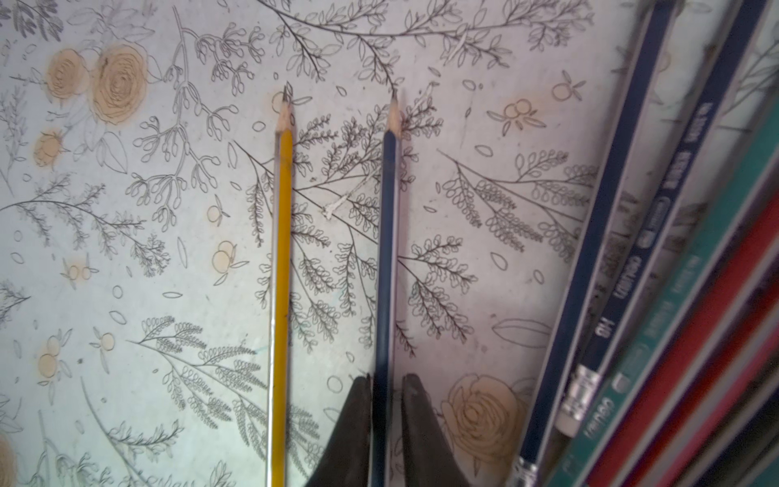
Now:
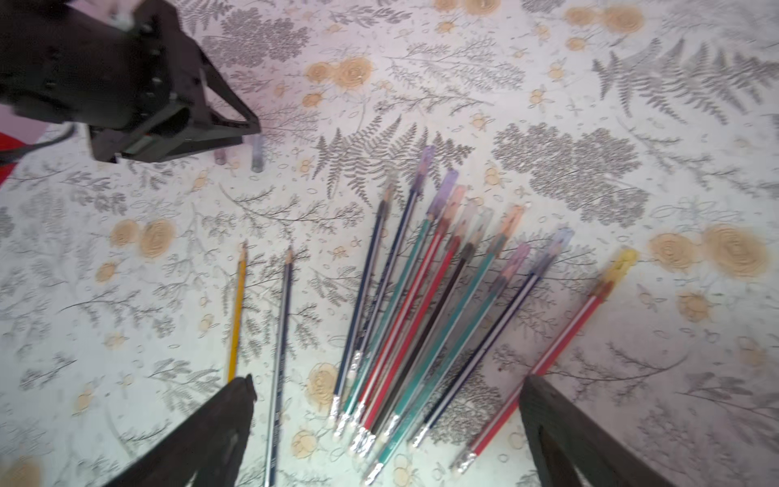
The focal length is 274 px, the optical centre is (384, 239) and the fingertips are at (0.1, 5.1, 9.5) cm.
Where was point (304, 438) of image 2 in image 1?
out of view
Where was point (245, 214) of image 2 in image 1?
[282, 25]
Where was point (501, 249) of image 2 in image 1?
out of view
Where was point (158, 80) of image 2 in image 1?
out of view
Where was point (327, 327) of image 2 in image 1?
[489, 297]
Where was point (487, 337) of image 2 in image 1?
out of view
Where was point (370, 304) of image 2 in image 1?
[614, 255]
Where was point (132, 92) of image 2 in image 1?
out of view
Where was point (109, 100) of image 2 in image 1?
out of view
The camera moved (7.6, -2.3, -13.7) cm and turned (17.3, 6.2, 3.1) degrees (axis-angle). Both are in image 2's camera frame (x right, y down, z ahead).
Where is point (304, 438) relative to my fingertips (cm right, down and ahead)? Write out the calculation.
In image 1: out of view, so can't triangulate
Depth ≈ 20.3 cm
Right of the camera ≈ -5.9 cm
Down from the camera ≈ 13.8 cm
Offset = (right, down, depth) − fingertips = (-5.9, 13.8, 20.3) − (0.1, 5.1, 9.5) = (-6.0, 8.7, 10.8) cm
Between the fingers? no
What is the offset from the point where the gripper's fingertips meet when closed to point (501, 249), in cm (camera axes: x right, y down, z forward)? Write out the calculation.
In image 1: out of view, so can't triangulate
Depth ≈ 22.3 cm
Right of the camera = (x − centre x) × depth / focal length = (501 − 384) × 22.3 / 274 = 9.5 cm
Down from the camera = (y − centre y) × depth / focal length = (249 − 239) × 22.3 / 274 = 0.8 cm
Offset = (right, down, depth) − fingertips = (9.5, 0.8, 22.3) − (0.1, 5.1, 9.5) = (9.4, -4.3, 12.8) cm
Between the fingers? no
